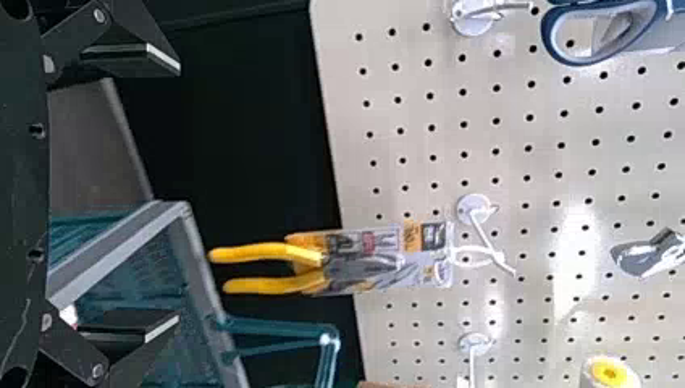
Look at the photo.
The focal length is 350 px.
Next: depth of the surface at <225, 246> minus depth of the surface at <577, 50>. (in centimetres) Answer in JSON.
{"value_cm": 18.4}
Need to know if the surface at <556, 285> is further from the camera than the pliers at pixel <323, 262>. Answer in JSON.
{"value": true}
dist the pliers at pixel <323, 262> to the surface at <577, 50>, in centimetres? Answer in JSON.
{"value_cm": 27.7}
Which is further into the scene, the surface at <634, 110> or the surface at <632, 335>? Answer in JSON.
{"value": "surface at <632, 335>"}
